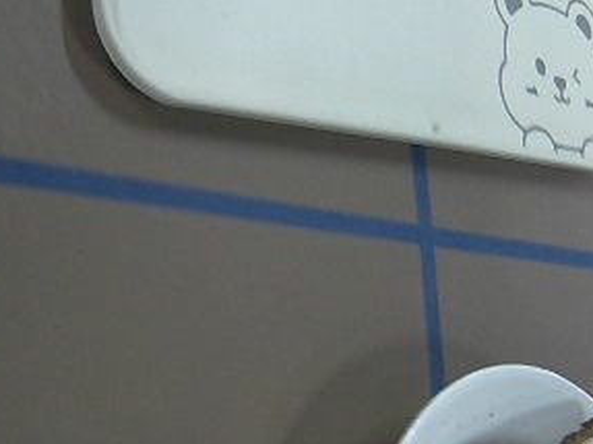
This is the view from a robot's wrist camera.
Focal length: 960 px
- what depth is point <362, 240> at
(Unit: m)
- 0.430 m
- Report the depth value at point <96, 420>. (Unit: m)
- 0.322 m
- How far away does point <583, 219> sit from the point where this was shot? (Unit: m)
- 0.555 m
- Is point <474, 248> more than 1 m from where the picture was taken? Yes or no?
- no
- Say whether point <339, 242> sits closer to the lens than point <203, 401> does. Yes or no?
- no
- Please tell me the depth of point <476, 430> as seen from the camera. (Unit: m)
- 0.409 m
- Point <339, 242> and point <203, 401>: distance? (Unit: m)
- 0.104 m
